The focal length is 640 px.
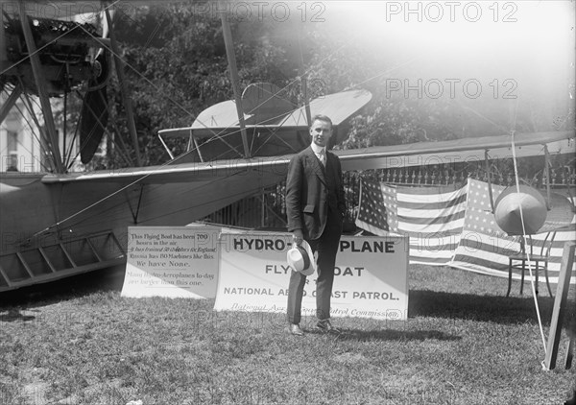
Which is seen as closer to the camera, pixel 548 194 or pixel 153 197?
pixel 548 194

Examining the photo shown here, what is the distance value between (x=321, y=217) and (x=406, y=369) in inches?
60.9

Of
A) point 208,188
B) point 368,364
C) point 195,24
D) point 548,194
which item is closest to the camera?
point 368,364

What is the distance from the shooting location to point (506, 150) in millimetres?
6492

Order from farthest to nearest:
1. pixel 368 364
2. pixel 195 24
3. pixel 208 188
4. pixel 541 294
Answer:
pixel 195 24 > pixel 208 188 > pixel 541 294 > pixel 368 364

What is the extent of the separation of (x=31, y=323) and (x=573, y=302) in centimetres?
600

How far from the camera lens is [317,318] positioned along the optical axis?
20.3 ft

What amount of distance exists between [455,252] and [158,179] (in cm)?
498

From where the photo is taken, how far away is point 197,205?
10719 mm

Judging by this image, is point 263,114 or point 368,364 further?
point 263,114

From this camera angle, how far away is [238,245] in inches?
282

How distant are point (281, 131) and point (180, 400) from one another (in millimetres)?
5605

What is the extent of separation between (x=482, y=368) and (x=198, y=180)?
5.17 metres

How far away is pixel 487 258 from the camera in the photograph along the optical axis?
401 inches

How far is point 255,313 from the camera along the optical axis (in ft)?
22.1

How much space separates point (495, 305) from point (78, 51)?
7.10 m

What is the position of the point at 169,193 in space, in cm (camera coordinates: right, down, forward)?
(-188, -14, 1022)

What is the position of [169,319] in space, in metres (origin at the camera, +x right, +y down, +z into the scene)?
(-1.22, 1.20, 6.64)

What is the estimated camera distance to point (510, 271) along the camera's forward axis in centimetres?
759

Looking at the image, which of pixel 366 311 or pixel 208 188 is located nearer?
pixel 366 311

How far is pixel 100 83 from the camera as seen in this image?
1048 centimetres

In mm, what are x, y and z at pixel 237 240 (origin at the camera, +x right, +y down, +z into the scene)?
(-562, 423, 7172)

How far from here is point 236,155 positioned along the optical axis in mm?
9703
